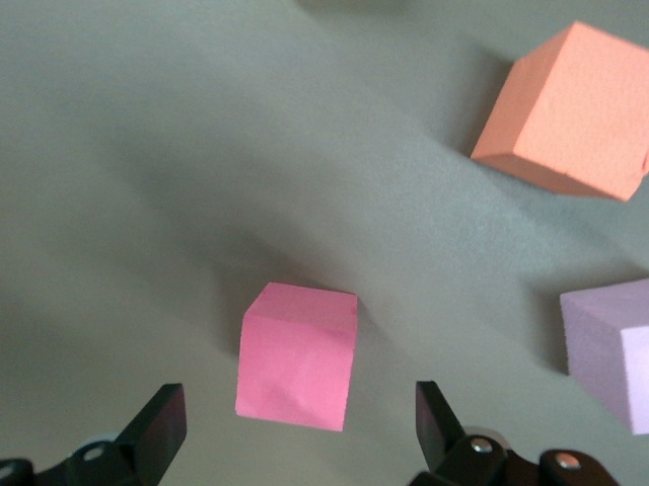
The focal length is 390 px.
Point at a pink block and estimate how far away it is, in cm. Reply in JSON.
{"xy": [298, 333], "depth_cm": 19.2}
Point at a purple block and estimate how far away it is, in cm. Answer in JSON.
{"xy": [604, 318], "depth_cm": 20.8}
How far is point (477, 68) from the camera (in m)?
0.225
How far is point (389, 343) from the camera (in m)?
0.260
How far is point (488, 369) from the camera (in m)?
0.259
